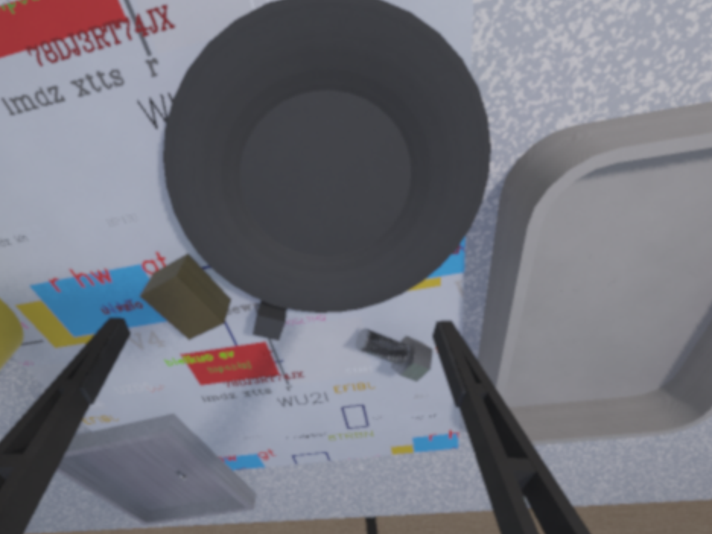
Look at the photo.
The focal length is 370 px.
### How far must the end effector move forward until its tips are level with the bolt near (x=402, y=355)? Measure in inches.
3.1 in

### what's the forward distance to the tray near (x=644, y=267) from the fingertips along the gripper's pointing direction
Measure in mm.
95 mm

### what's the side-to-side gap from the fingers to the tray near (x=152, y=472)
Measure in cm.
left 15.5 cm

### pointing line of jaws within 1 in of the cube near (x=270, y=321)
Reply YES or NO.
NO

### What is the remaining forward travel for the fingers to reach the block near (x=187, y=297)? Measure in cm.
7.6 cm

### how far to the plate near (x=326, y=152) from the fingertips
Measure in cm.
9.9 cm

